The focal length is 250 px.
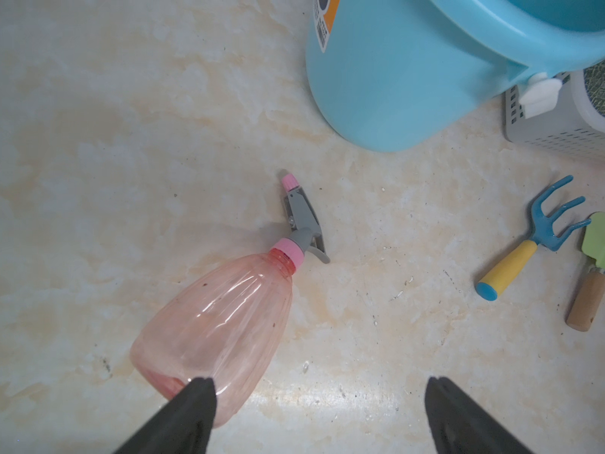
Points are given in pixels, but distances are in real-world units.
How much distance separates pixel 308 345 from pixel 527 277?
306 millimetres

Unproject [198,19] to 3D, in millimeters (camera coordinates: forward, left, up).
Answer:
(266, 104, 195)

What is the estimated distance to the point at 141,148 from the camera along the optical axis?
0.239m

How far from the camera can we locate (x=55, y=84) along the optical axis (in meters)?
0.230

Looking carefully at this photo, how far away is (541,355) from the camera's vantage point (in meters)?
0.315

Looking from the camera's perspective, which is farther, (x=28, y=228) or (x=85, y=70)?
(x=85, y=70)

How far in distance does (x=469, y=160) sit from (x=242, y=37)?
11.93 inches

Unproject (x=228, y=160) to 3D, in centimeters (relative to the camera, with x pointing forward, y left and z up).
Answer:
(25.5, 7.2, 6.0)

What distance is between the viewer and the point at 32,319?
0.672ft

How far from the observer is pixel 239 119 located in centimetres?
26.3

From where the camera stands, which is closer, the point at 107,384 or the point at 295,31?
the point at 107,384

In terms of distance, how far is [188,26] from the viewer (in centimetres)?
26.3

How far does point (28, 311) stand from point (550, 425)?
57.3cm

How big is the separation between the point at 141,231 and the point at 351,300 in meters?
0.210

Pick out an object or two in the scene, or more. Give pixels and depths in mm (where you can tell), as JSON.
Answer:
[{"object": "beige marbled bench", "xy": [59, 157], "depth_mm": 223}, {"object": "pink translucent plastic spray bottle", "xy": [216, 326]}, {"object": "wooden handle", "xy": [588, 301], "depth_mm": 318}, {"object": "yellow handle", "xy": [522, 253], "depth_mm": 305}]

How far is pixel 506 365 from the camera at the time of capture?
0.987 feet

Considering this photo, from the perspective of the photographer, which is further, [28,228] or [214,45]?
[214,45]

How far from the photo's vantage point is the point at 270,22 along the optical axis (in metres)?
0.284
